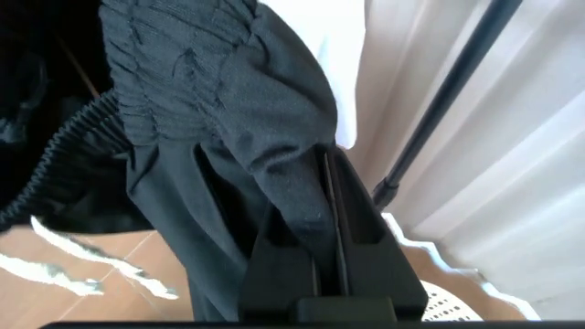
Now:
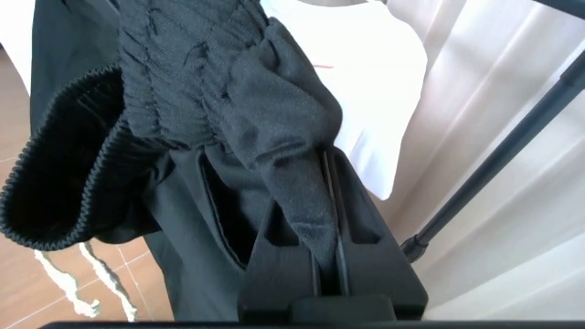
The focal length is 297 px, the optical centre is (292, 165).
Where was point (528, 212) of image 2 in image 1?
[492, 118]
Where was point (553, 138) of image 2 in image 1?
[507, 38]
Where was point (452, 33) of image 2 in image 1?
out of view
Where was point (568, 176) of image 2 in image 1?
[524, 75]
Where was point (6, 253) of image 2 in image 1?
out of view
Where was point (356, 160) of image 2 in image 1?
hidden
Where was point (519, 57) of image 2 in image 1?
out of view
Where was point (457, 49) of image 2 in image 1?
out of view
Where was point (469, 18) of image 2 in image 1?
out of view
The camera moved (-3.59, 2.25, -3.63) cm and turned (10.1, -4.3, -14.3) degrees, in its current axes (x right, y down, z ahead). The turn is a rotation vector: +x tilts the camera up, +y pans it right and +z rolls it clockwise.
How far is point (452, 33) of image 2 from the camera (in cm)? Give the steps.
Match in image 1: out of view, so can't triangulate
Depth by eye ≈ 62.2 cm
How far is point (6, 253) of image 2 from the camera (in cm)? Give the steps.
Match in image 1: out of view, so can't triangulate
Depth by eye ≈ 111.8 cm
